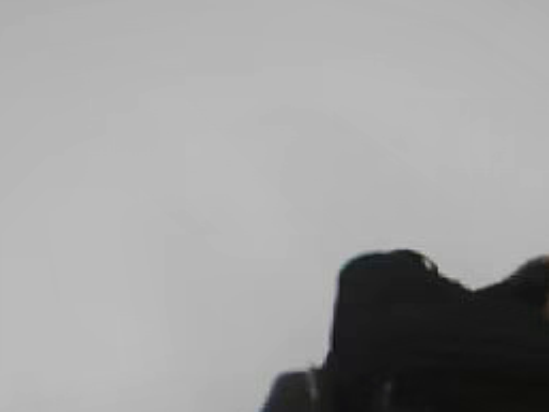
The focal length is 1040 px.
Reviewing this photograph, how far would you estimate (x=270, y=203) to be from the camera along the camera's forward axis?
47.1 cm

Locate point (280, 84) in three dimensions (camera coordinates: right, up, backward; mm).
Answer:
(3, 66, -560)

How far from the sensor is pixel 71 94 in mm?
522

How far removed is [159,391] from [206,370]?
0.02 meters

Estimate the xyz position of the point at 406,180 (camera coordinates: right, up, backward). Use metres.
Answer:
(0.064, 0.012, -0.502)

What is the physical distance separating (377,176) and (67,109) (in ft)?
0.50

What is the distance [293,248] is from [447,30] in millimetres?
257

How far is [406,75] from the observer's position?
23.25 inches

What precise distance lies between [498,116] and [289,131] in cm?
12.4

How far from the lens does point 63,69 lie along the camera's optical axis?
540 mm

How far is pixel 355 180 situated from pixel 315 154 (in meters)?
0.03

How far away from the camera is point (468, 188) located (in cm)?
50.2

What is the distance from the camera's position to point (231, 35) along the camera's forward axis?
1.972 feet

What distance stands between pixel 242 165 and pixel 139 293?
0.10 metres

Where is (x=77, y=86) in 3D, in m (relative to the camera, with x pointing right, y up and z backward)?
(-0.098, 0.060, -0.528)

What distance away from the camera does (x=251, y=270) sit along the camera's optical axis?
43.2 cm

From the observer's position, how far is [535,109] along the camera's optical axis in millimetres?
579

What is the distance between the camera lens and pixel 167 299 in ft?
1.35
